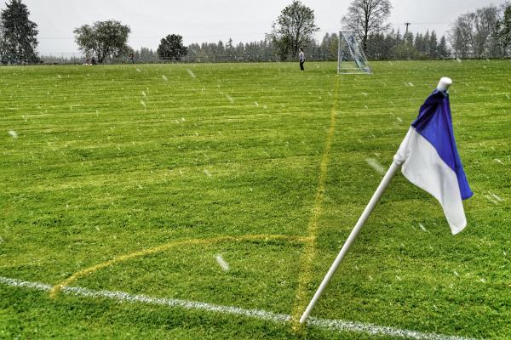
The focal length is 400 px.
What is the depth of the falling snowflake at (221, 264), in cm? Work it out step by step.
Opposite edges: (215, 255), (228, 270)
Actual size ≈ 25.6 cm
Size in the image = √((228 - 215)² + (270 - 255)²) = 20 px
Distance = focal length · actual size / size in the image = 400 · 25.6 / 20 = 512.0 cm
